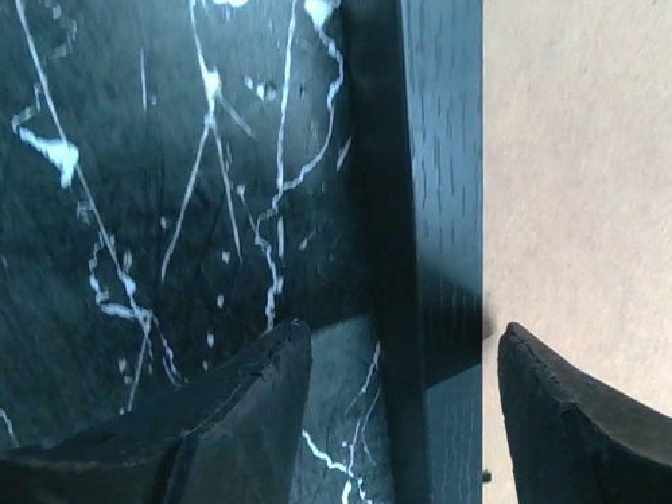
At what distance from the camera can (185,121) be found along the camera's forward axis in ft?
0.395

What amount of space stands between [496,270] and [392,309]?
0.029 metres

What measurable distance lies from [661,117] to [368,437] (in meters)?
0.125

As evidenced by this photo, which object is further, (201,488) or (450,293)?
(450,293)

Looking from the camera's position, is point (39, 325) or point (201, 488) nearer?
point (201, 488)

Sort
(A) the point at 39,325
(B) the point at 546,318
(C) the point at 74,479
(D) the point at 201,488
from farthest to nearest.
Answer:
1. (B) the point at 546,318
2. (A) the point at 39,325
3. (D) the point at 201,488
4. (C) the point at 74,479

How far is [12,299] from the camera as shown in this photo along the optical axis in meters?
0.123

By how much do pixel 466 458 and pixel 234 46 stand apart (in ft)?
0.408

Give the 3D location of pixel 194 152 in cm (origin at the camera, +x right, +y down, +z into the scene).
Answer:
(-2.8, -2.0, 12.4)

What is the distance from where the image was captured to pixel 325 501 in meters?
0.183

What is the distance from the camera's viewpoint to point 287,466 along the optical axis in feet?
0.409

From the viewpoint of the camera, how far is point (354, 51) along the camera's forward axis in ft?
0.406

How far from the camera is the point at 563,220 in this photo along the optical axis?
0.492ft

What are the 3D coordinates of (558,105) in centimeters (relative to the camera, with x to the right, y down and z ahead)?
(5.3, -3.5, 13.4)

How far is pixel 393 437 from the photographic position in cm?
17.8

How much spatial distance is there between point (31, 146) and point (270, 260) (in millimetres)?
53

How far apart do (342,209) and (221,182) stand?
0.030 meters

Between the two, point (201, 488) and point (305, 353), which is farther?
point (305, 353)

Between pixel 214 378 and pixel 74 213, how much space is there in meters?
0.045

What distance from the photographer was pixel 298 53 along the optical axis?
123 mm

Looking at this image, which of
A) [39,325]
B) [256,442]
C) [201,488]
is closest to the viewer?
[201,488]

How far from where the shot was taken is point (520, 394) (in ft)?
0.372

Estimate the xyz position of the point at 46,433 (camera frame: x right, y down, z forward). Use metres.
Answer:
(-0.064, 0.040, 0.137)
